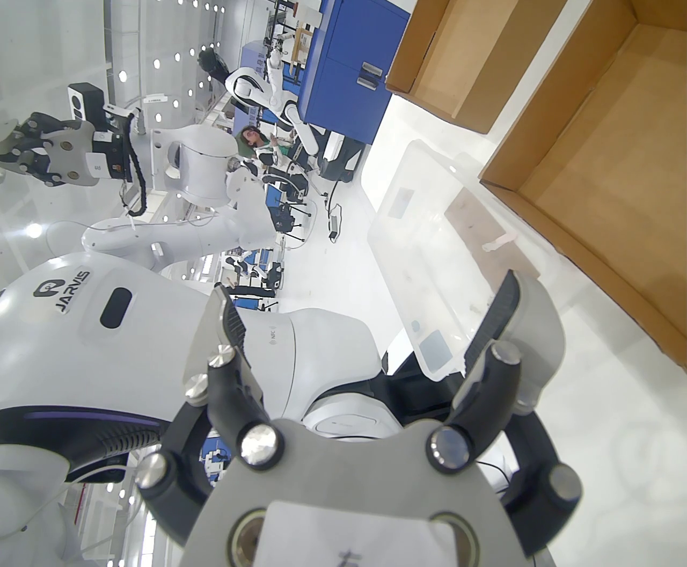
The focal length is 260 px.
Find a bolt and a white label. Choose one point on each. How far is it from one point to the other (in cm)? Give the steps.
Bolt: pixel (151, 469), depth ~ 6.1 cm
White label: pixel (96, 162), depth ~ 28.3 cm
Gap in the image plane ~ 31.5 cm
Depth gap = 28.3 - 6.1 = 22.2 cm
Straight-line distance = sqrt(gap in the image plane**2 + depth gap**2) = sqrt(31.5**2 + 22.2**2) = 38.5 cm
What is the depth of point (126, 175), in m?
0.304
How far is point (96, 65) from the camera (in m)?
2.923
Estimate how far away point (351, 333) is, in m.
0.558
